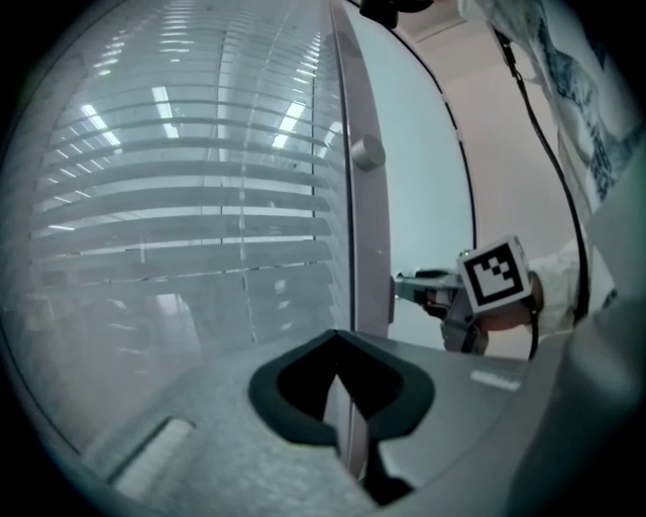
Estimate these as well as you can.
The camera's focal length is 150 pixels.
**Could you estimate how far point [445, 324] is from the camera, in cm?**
The estimated depth of point [445, 324] from the camera is 15.2 cm.

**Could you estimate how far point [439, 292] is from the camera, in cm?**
The estimated depth of point [439, 292] from the camera is 16.7 cm.

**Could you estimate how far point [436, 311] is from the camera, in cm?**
The estimated depth of point [436, 311] from the camera is 17.8 cm.

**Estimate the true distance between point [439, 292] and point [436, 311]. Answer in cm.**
The vector from point [439, 292] to point [436, 311] has a length of 3.4 cm.

